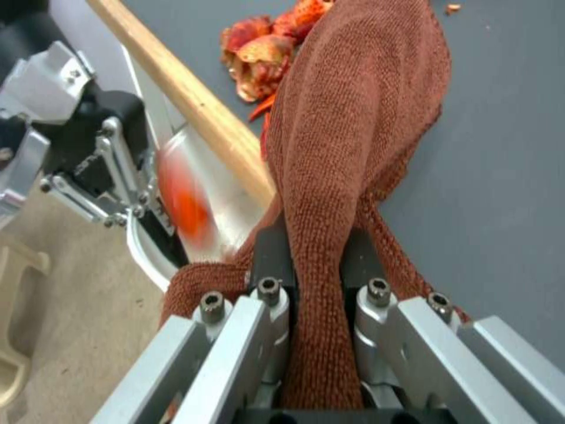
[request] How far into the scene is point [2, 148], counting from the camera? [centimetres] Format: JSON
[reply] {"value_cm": 15.2}
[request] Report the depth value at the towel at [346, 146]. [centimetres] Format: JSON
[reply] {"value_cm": 10.3}
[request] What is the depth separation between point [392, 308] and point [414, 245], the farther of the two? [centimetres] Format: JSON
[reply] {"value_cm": 4.9}
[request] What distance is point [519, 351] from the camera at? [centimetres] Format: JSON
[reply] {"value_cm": 6.7}
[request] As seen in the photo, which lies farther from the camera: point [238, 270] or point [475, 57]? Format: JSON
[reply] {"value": "point [475, 57]"}
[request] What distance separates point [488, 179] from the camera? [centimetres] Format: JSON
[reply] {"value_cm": 14.2}
